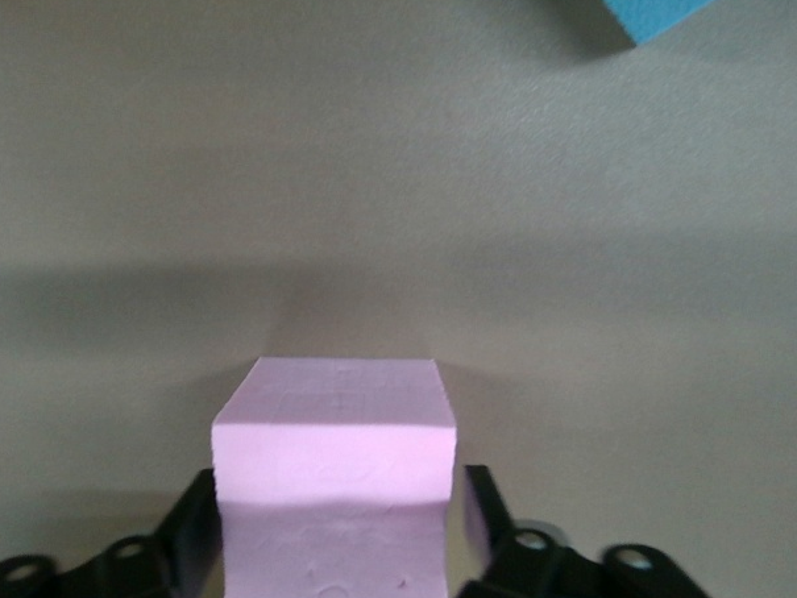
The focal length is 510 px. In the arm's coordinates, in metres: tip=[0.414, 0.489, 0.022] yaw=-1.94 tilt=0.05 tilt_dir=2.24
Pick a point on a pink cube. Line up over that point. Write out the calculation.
Pink cube: at (336, 488)
Spot straight below the gripper: (345, 483)
Error right in the image ≈ 0.002 m
Error up in the image ≈ 0.022 m
Image right, in the arm's axes = (cos(yaw), sin(yaw)) = (cos(-1.94), sin(-1.94)) = (-0.361, -0.933)
Image up, in the arm's axes = (-sin(yaw), cos(yaw)) = (0.933, -0.361)
Move = error right × image right + error up × image up = 0.002 × (-0.361, -0.933) + 0.022 × (0.933, -0.361) = (0.020, -0.010) m
Target = tip + move = (0.414, 0.489) + (0.020, -0.010) = (0.434, 0.479) m
Distance to move = √(0.020² + (-0.010)²) = 0.022 m
Already lined up (within 0.02 m)? 0.022 ≥ 0.02, so no
